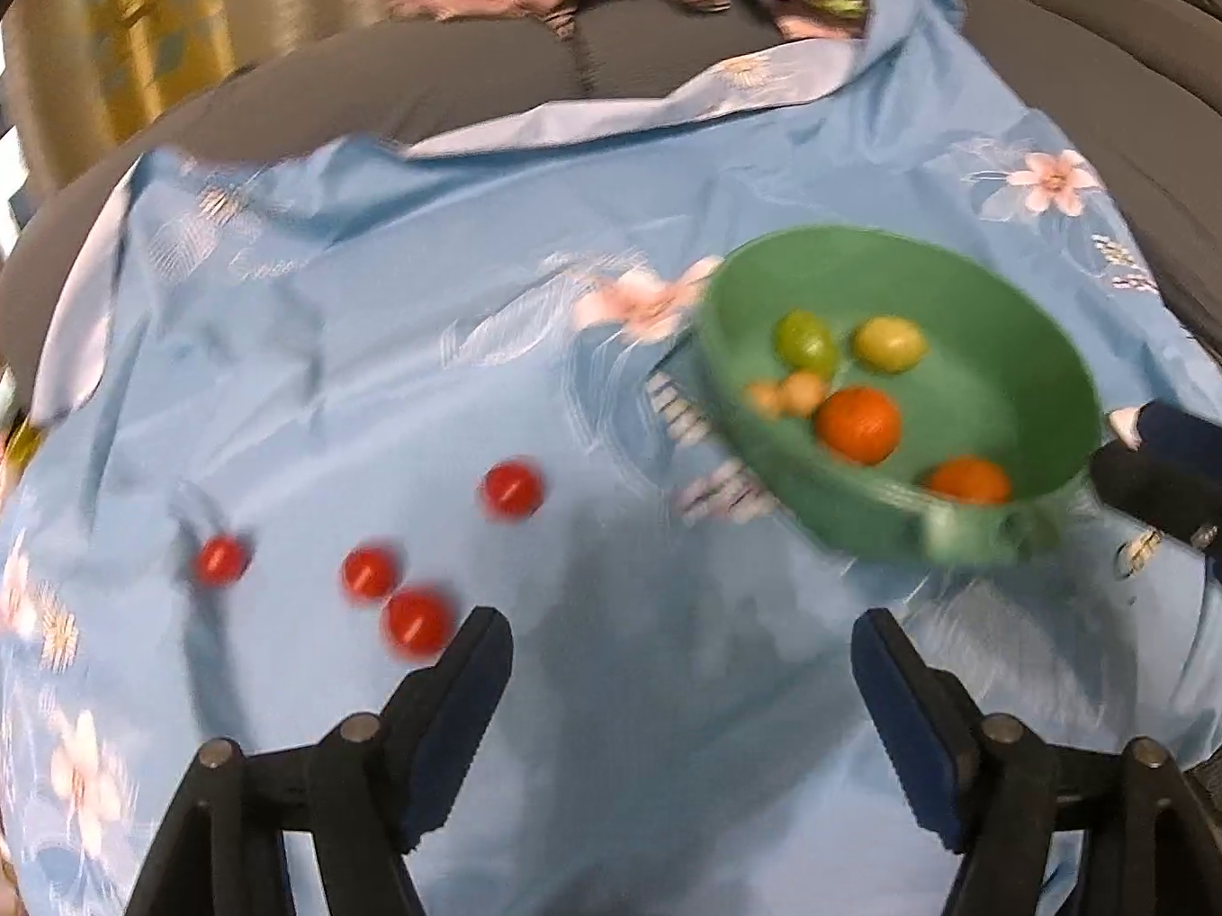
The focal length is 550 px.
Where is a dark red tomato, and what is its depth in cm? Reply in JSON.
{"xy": [514, 491], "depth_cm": 24.4}
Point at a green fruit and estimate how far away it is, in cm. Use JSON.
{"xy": [804, 341], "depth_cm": 30.2}
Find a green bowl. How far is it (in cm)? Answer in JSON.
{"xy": [1003, 390], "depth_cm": 29.6}
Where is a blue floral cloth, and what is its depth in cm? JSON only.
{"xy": [684, 853], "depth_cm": 16.3}
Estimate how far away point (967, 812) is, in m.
0.059
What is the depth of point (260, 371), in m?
0.274
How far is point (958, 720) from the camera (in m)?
0.073
